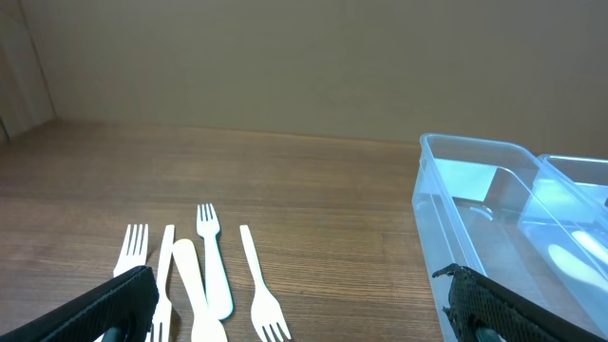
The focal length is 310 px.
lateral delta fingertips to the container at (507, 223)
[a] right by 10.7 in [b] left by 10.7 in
a
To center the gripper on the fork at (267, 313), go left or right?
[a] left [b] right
a
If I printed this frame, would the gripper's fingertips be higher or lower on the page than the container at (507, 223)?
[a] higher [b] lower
b
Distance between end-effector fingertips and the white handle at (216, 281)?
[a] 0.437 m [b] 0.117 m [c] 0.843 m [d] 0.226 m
d
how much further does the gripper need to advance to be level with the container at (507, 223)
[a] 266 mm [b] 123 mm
a
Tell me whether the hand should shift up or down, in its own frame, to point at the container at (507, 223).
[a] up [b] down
b
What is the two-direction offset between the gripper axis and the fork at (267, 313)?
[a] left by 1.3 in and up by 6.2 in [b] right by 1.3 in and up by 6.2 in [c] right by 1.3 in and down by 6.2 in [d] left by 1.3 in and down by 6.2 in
d
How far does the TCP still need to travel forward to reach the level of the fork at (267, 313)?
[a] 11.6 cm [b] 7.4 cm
a
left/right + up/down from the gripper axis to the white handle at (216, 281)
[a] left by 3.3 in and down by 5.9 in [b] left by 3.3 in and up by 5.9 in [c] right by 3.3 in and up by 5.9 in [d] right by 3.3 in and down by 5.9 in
a
